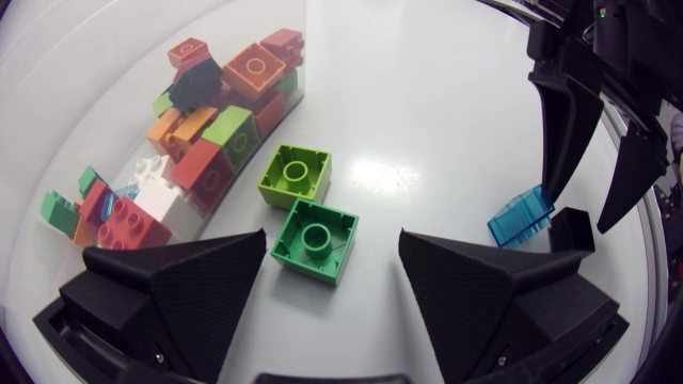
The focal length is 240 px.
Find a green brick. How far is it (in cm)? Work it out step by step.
Pixel: (295, 179)
Edge pixels: (288, 208), (301, 147)
Span in pixels = sqrt((301 - 288)^2 + (208 - 147)^2) = 62 px
True span ≈ 3.5 cm
Depth = focal length * true span / span in pixels = 240 * 3.5 / 62 = 13.5 cm
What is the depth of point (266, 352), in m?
0.093
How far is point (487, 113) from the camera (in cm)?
18.6
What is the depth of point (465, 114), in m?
0.185
